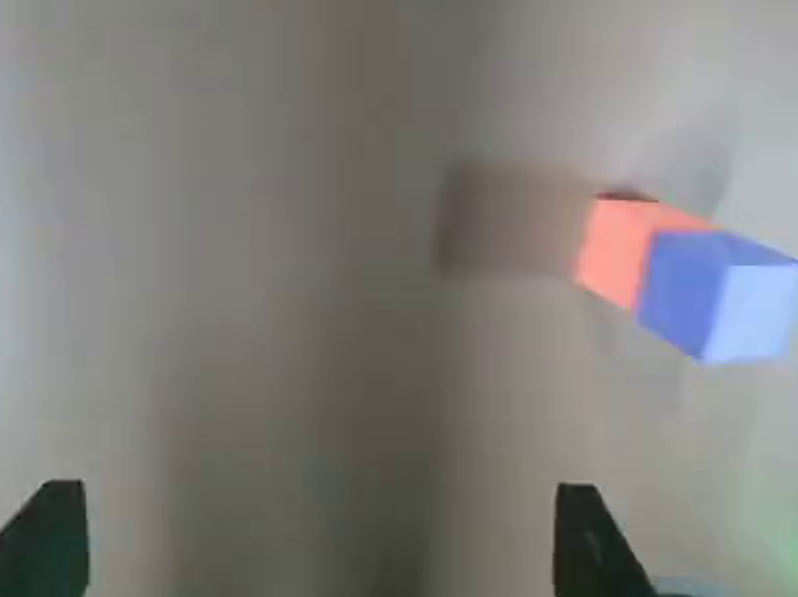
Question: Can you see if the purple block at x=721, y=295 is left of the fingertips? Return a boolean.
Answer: False

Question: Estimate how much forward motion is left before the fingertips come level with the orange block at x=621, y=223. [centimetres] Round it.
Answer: About 36 centimetres

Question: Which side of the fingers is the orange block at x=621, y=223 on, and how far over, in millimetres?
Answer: Right by 165 millimetres

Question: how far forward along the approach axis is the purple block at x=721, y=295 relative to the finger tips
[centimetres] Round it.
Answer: About 28 centimetres

